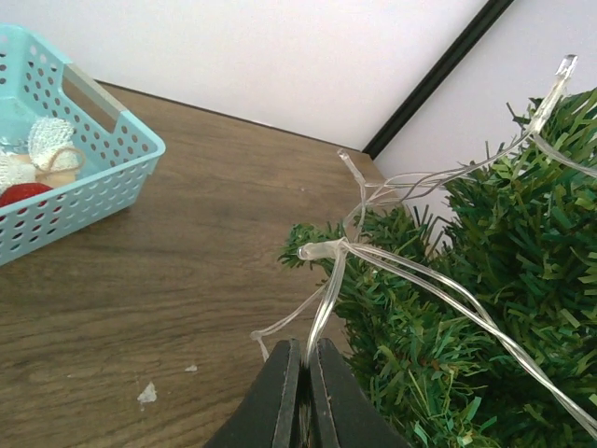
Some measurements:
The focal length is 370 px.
Input: From where this photo was taken, how far away is the point at 206,247? I need it in inches. Round it.
Output: ~17 inches
Input: From where this photo was taken, how far away is the point at 265,380? I need it in inches. Round it.
Output: ~3 inches
Input: From where this photo was taken, how far away is the point at 339,178? I need it in inches. Round it.
Output: ~29 inches
Input: From where this photo was taken, how far away is the point at 289,38? I need it in inches. Round it.
Output: ~25 inches
Input: From where this photo was taken, how far away is the point at 26,71? I need it in inches. Round it.
Output: ~16 inches
Input: From where this photo was taken, how far away is the point at 42,403? I need it in inches. Round it.
Output: ~10 inches
Input: So how far away from us is the point at 6,140 in this picture? I need it in inches. Round it.
Output: ~15 inches
Input: The point at 265,380 is how far from the point at 339,178? I need it in inches. Round it.
Output: ~27 inches
